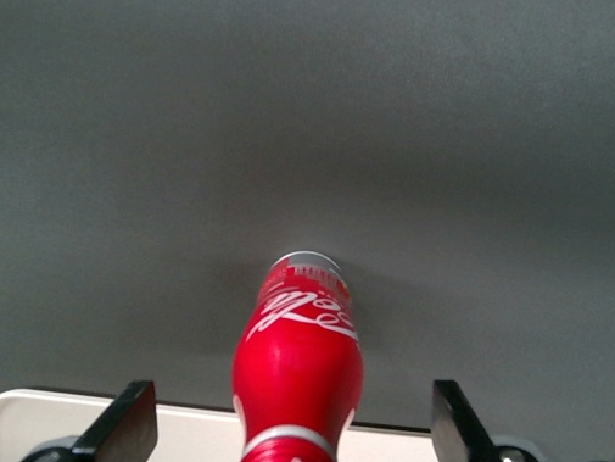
Find the coke bottle. Give the pixel, then the depth in mm. Return JSON. -> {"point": [296, 361], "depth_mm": 150}
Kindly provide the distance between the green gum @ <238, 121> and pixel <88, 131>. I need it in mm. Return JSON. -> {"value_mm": null}
Is pixel <83, 246> at less than 100 millimetres from the camera? Return JSON. -> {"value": false}
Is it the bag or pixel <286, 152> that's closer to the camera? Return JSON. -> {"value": null}
What depth would a depth sensor at the camera report for pixel <329, 352> (mm)? Return JSON. -> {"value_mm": 156}
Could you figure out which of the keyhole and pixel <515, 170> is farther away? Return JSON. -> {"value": null}
